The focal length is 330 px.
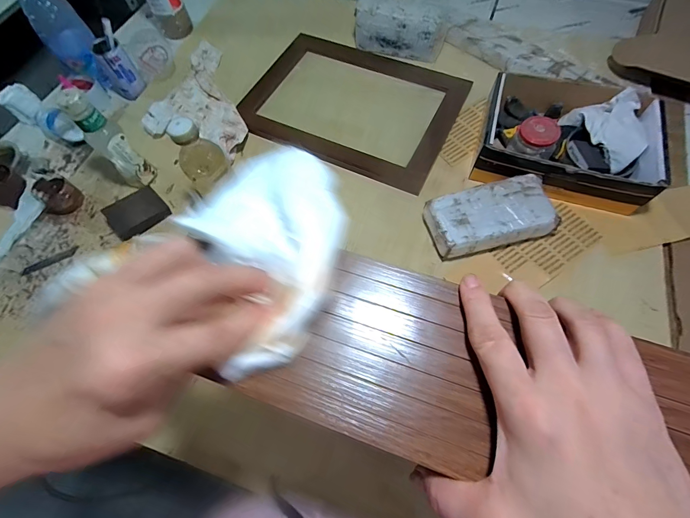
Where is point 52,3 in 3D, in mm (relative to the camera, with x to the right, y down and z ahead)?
(-637, -555, 724)

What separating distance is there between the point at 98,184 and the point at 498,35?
996 mm

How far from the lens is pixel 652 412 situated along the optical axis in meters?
0.156

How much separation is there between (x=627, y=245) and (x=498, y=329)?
0.612 metres

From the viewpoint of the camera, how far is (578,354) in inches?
6.90

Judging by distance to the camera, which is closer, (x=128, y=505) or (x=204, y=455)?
(x=204, y=455)

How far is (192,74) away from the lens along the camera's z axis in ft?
2.689

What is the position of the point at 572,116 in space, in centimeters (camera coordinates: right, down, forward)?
(45.6, -28.4, 66.6)

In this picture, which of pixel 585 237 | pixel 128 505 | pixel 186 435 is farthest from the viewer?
pixel 128 505

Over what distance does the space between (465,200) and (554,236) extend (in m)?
0.192

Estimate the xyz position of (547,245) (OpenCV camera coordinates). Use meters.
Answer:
(0.374, -0.025, 0.614)

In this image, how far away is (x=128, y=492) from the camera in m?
1.351

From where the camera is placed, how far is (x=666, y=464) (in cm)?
14.2

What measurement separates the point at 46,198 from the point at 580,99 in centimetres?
111.4

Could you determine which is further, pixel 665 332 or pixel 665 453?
pixel 665 332

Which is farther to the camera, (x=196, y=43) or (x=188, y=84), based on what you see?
(x=196, y=43)

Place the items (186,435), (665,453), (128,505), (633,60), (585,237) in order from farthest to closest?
1. (128,505)
2. (633,60)
3. (585,237)
4. (186,435)
5. (665,453)

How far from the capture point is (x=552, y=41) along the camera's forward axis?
87.0cm

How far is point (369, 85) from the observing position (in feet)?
2.601

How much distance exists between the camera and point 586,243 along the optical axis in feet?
2.009

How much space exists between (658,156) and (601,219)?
130 millimetres

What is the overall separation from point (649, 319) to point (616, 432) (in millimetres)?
548

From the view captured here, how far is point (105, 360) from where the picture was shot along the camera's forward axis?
13.3 centimetres
